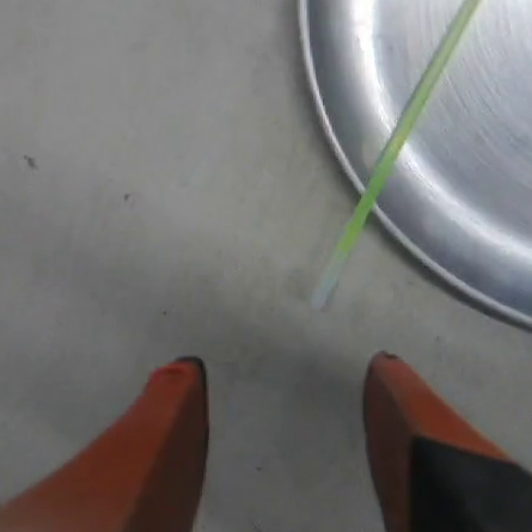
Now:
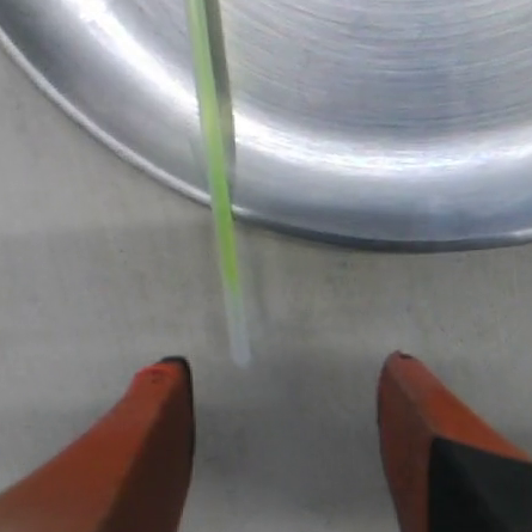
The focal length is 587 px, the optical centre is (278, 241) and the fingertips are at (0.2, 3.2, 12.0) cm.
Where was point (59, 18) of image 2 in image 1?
[340, 23]
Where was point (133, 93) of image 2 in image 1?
[354, 97]
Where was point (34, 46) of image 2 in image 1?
[315, 31]
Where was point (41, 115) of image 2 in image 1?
[278, 70]
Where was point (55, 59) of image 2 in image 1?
[323, 48]
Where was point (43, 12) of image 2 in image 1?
[335, 15]
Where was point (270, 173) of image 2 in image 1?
[403, 194]
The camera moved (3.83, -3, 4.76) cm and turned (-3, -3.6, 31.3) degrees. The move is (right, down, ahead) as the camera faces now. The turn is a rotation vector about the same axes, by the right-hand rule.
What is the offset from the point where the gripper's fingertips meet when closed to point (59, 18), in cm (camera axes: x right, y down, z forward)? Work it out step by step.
Same point in image 1: (340, 23)
Lens distortion: small
Corrected for the turn = (340, 23) rotated by (3, 3.6, -31.3) degrees = (243, -22)
Parallax in x = 243 − 59 = 184 px
Pixels from centre = 243 − 278 = -35 px
Depth = (focal length × move right − pixels from centre × move ahead) ÷ parallax = (587 × 3.83 − (-35) × 4.76) ÷ 184 = (2248.21 − (-166.6)) ÷ 184 = 2414.81 ÷ 184 = 13.1 cm
Right of the camera = (x − centre x) × depth ÷ focal length = (59 − 278) × 13.1 ÷ 587 = -4.9 cm
Down from the camera = (y − centre y) × depth ÷ focal length = (18 − 241) × 13.1 ÷ 587 = -5.0 cm
Offset = (right, down, depth) − fingertips = (-4.9, -5.0, 13.1) − (0.2, 3.2, 12.0) = (-5.1, -8.2, 1.1) cm
Is that point where the fingertips would close? no
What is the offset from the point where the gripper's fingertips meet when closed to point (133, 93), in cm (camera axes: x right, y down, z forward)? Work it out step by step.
Same point in image 1: (354, 97)
Lens distortion: small
Corrected for the turn = (354, 97) rotated by (3, 3.6, -31.3) degrees = (295, 36)
Parallax in x = 295 − 133 = 162 px
Pixels from centre = 295 − 278 = 17 px
Depth = (focal length × move right − pixels from centre × move ahead) ÷ parallax = (587 × 3.83 − 17 × 4.76) ÷ 162 = (2248.21 − 80.92) ÷ 162 = 2167.29 ÷ 162 = 13.4 cm
Right of the camera = (x − centre x) × depth ÷ focal length = (133 − 278) × 13.4 ÷ 587 = -3.3 cm
Down from the camera = (y − centre y) × depth ÷ focal length = (93 − 241) × 13.4 ÷ 587 = -3.4 cm
Offset = (right, down, depth) − fingertips = (-3.3, -3.4, 13.4) − (0.2, 3.2, 12.0) = (-3.5, -6.6, 1.4) cm
Is that point where the fingertips would close? no
